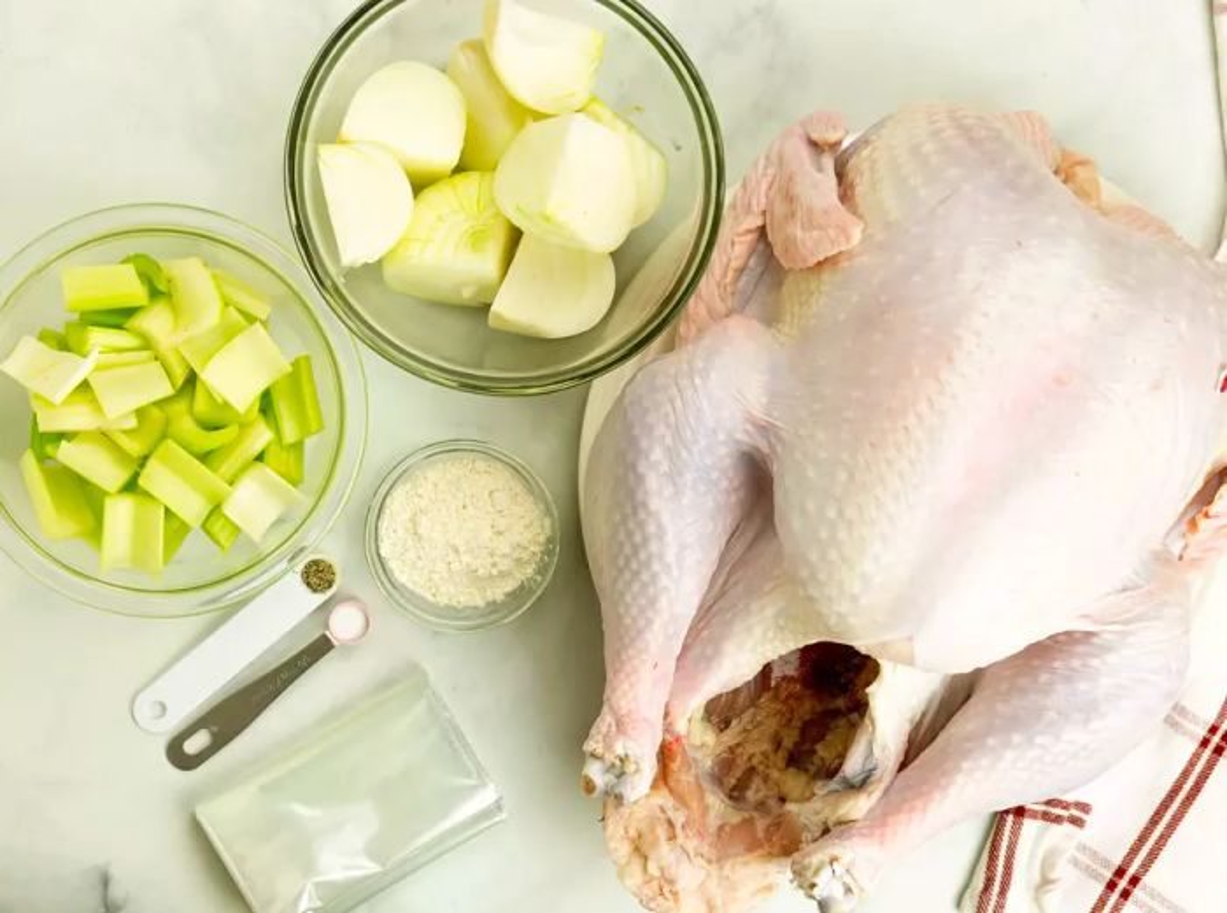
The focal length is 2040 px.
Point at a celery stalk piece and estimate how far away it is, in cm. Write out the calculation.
Pixel: (78, 414)
Opposite edges: (32, 407), (135, 421)
Span in pixels = √((135 - 32)² + (421 - 407)²) = 104 px
True span ≈ 4.3 cm
Depth = focal length · true span / span in pixels = 2040 · 4.3 / 104 = 84.3 cm
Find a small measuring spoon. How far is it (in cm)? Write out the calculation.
Pixel: (263, 691)
Opposite edges: (172, 763), (365, 608)
Span in pixels = √((365 - 172)² + (763 - 608)²) = 248 px
True span ≈ 11.0 cm
Depth = focal length · true span / span in pixels = 2040 · 11.0 / 248 = 90.5 cm
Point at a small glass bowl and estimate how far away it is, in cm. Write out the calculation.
Pixel: (461, 612)
Opposite edges: (435, 444), (482, 629)
Span in pixels = √((482 - 435)² + (629 - 444)²) = 191 px
True span ≈ 8.6 cm
Depth = focal length · true span / span in pixels = 2040 · 8.6 / 191 = 91.9 cm
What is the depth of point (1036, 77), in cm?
94.8
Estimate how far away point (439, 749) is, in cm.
92.1
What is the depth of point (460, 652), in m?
0.929
